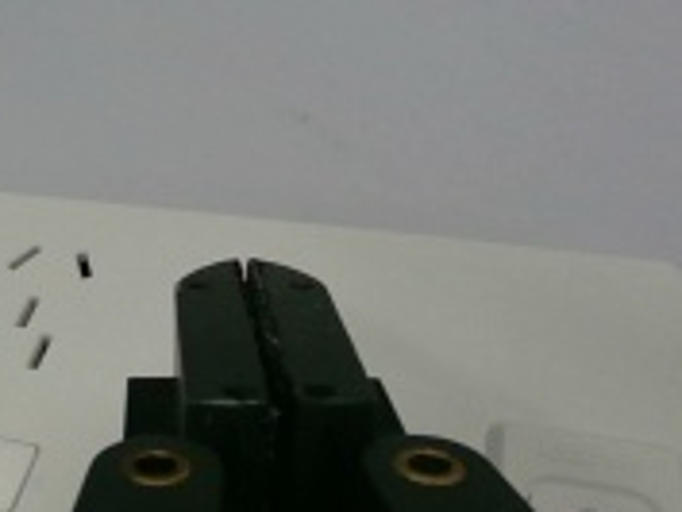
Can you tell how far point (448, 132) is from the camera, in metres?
Point (448, 132) is at a depth of 0.237 meters.
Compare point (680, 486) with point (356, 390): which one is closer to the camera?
Of point (680, 486) and point (356, 390), the lower depth value goes to point (356, 390).
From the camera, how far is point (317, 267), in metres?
Point (317, 267) is at a depth of 0.167 meters.
